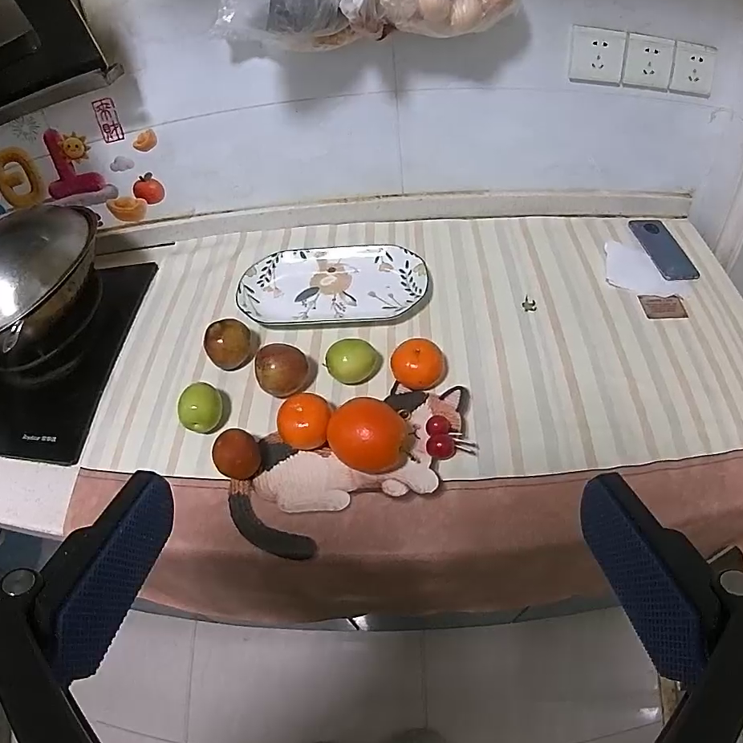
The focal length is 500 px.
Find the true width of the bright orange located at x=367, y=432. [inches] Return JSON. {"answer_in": 3}
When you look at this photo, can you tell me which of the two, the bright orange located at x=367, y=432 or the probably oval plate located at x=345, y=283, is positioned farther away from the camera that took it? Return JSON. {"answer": "probably oval plate"}
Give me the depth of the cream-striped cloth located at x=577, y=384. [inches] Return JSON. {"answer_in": 23}
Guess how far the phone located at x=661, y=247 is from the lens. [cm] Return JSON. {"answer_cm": 73}
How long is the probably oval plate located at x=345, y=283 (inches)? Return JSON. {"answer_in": 11}
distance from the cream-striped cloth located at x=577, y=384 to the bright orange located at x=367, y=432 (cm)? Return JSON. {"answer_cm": 27}
